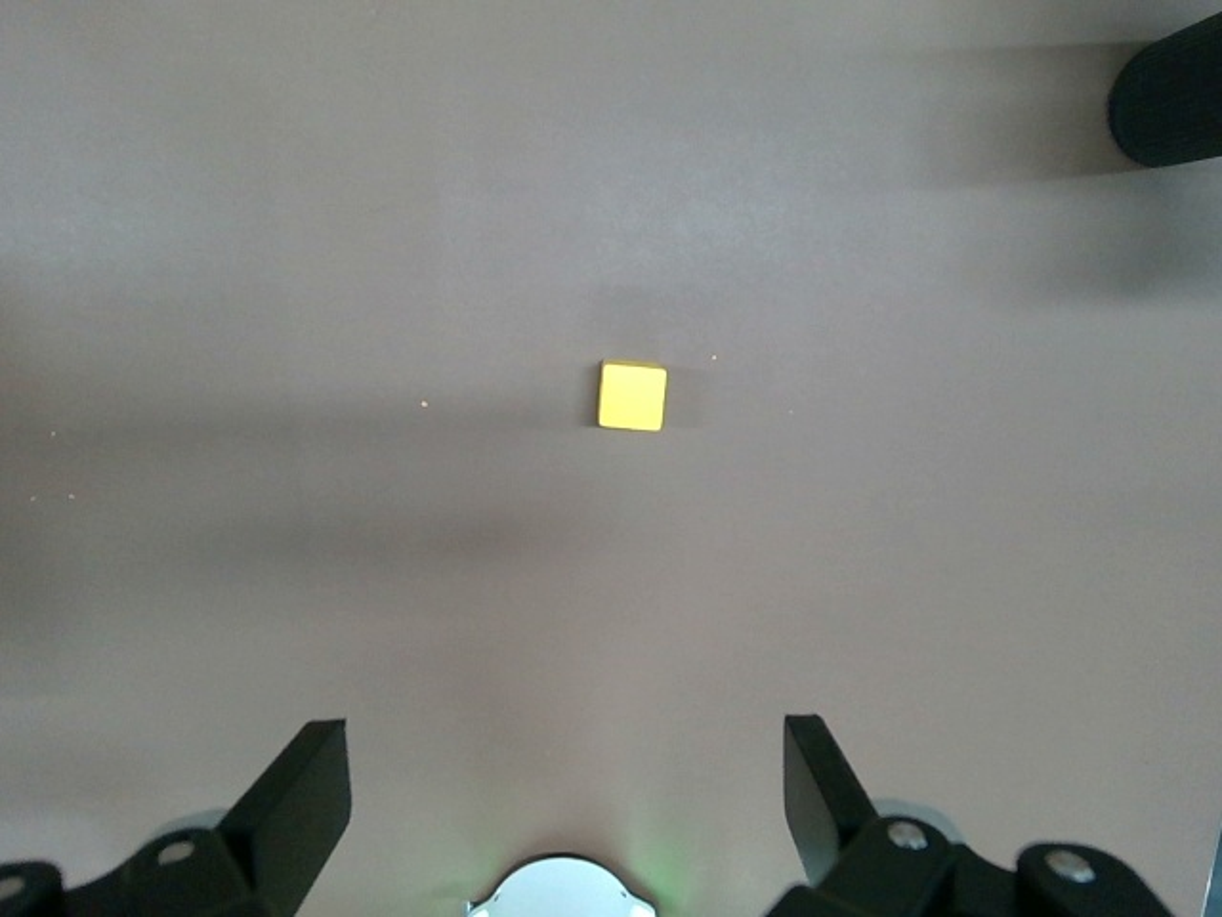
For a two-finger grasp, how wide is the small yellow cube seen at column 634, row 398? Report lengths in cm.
5.3 cm
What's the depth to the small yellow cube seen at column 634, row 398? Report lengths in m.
0.586 m
